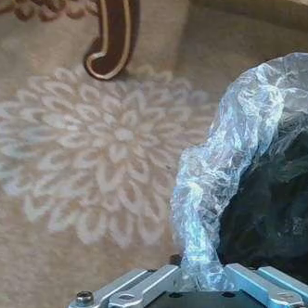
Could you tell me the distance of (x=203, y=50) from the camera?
91.3 cm

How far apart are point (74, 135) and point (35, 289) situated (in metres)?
0.283

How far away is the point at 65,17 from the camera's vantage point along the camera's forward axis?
36.22 inches

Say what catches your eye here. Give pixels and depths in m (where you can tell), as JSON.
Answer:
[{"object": "liner", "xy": [247, 126]}, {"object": "curved table leg", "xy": [113, 14], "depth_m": 0.675}]

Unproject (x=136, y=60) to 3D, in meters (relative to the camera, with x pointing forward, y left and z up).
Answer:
(0.840, 0.036, 0.209)

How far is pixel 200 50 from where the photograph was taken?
35.82 inches

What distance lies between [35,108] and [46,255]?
11.76 inches

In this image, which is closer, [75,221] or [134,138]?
[75,221]

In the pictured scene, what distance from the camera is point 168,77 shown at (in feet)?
2.669

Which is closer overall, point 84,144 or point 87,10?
point 84,144

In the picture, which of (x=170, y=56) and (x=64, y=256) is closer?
(x=64, y=256)

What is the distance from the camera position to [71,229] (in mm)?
526

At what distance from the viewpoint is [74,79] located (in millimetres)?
764

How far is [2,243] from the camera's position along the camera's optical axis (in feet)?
1.629

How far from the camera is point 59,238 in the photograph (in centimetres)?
51.3

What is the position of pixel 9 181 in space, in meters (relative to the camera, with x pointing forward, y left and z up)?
(0.569, 0.217, -0.043)

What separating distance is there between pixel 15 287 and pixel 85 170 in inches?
8.35

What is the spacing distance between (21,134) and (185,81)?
14.29 inches
